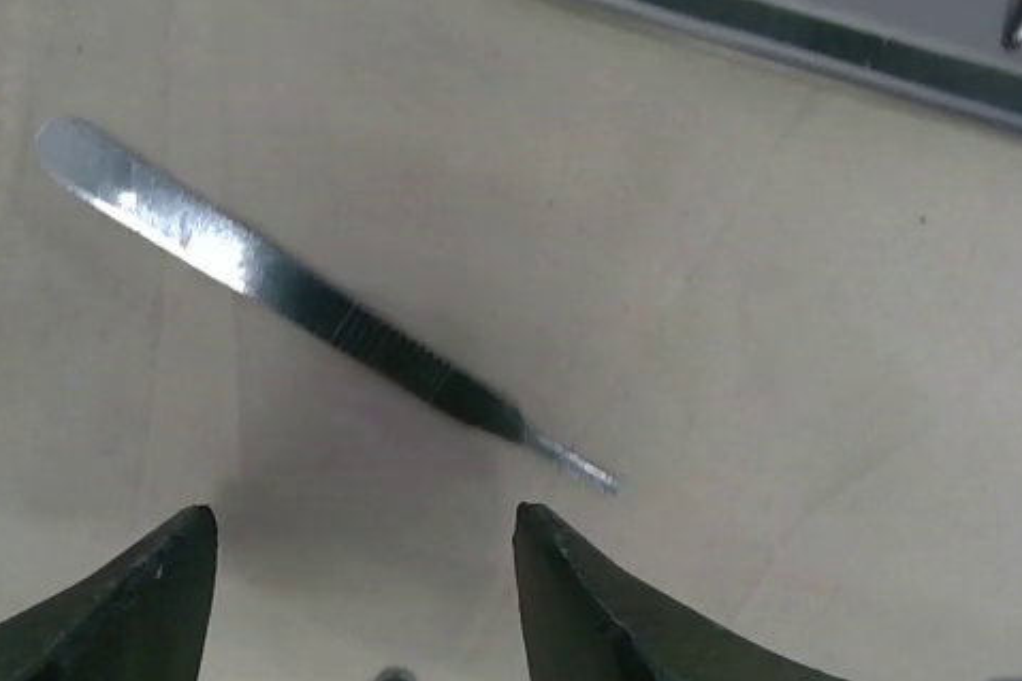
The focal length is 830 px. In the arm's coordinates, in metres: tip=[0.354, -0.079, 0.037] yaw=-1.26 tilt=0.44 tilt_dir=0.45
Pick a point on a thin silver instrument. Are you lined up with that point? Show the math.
Thin silver instrument: pixel (131, 191)
Spot straight below the gripper: (377, 461)
Offset right in the picture ≈ -0.044 m
Offset up in the picture ≈ 0.053 m
Picture right, in the arm's axes = (cos(yaw), sin(yaw)) = (cos(-1.26), sin(-1.26)) = (0.306, -0.952)
Picture up, in the arm's axes = (-sin(yaw), cos(yaw)) = (0.952, 0.306)
Move = offset right × picture right + offset up × picture up = -0.044 × (0.306, -0.952) + 0.053 × (0.952, 0.306) = (0.037, 0.058) m
New position = tip + move = (0.354, -0.079) + (0.037, 0.058) = (0.391, -0.021) m
Distance to move = √(0.037² + 0.058²) = 0.069 m
Lined up (within 0.02 m)? 0.069 ≥ 0.02, so no
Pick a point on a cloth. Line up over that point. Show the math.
Cloth: pixel (779, 293)
Spot straight below the gripper: (377, 461)
Offset right in the picture ≈ 0.073 m
Offset up in the picture ≈ 0.037 m
Picture right, in the arm's axes = (cos(yaw), sin(yaw)) = (cos(-1.26), sin(-1.26)) = (0.306, -0.952)
Picture up, in the arm's axes = (-sin(yaw), cos(yaw)) = (0.952, 0.306)
Move = offset right × picture right + offset up × picture up = 0.073 × (0.306, -0.952) + 0.037 × (0.952, 0.306) = (0.058, -0.058) m
New position = tip + move = (0.354, -0.079) + (0.058, -0.058) = (0.412, -0.137) m
Distance to move = √(0.058² + (-0.058)²) = 0.082 m
Lined up before the move (within 0.02 m)? 0.082 ≥ 0.02, so no
